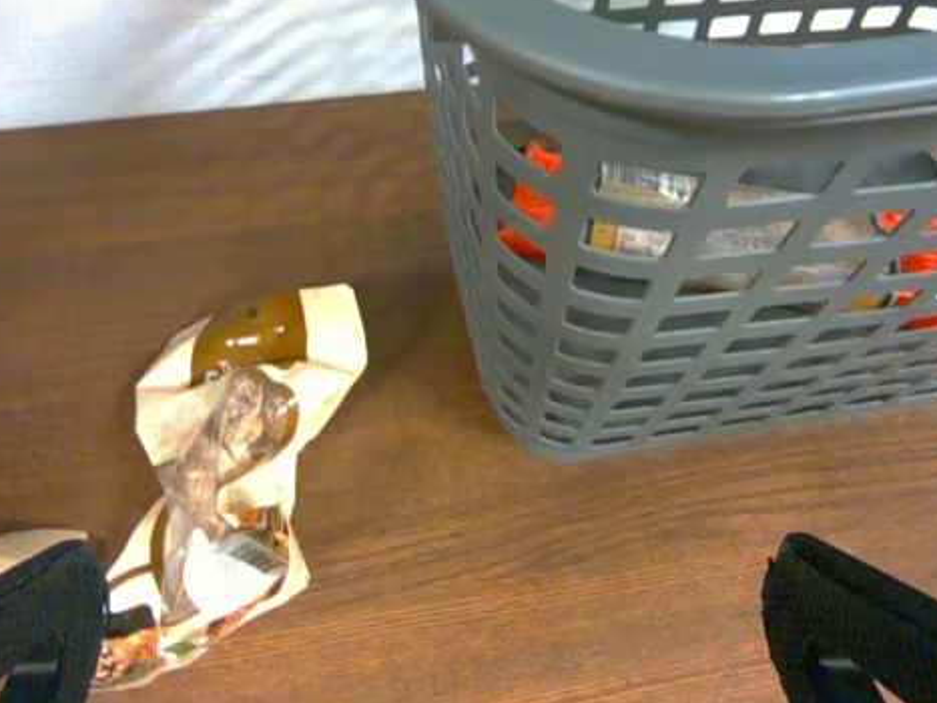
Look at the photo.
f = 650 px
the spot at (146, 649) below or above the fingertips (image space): below
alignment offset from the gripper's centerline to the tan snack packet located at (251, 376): left 10cm, down 9cm
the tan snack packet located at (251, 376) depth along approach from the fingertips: 22cm
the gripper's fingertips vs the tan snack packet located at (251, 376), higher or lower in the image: lower
